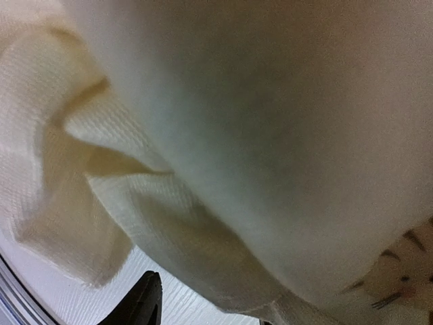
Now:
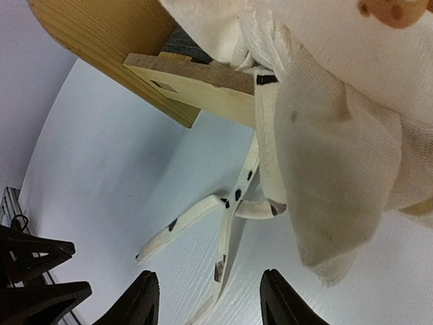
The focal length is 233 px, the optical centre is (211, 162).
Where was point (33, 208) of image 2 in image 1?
out of view
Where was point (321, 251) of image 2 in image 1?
moved
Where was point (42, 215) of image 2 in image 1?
out of view
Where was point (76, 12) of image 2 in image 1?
out of view
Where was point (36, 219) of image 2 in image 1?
out of view
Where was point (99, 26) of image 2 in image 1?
out of view
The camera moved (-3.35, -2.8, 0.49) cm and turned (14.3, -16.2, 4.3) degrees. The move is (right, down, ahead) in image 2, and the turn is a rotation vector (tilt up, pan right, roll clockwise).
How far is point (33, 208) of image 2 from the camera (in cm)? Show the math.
In image 1: out of view, so can't triangulate
Depth by eye ≈ 35.8 cm
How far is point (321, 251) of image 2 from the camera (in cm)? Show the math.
In image 1: it moved, so can't triangulate
Depth by eye ≈ 5.6 cm
